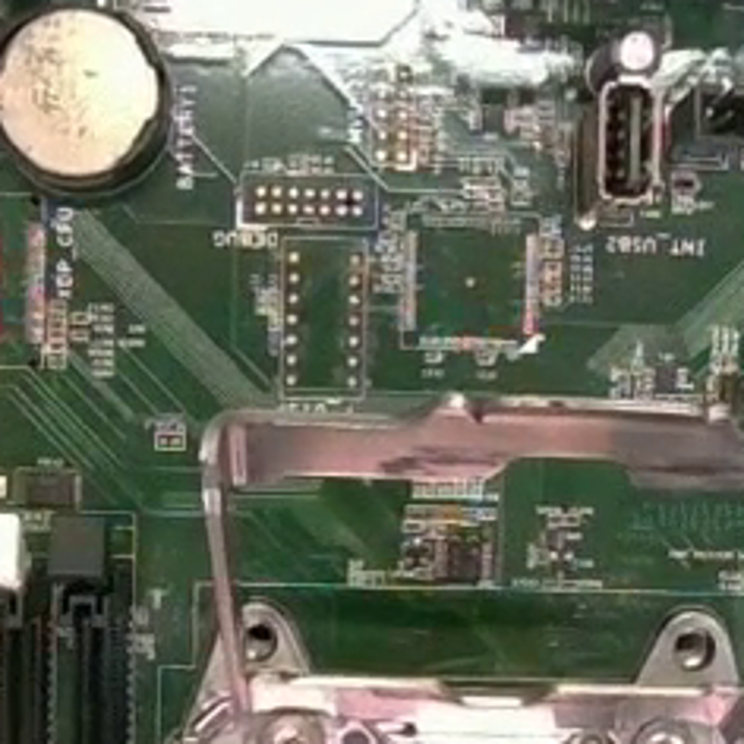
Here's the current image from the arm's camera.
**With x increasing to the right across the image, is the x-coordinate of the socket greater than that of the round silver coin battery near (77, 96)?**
yes

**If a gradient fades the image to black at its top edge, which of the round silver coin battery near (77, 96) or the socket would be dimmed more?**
the round silver coin battery

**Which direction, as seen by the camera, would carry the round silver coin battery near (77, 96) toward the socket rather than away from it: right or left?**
right

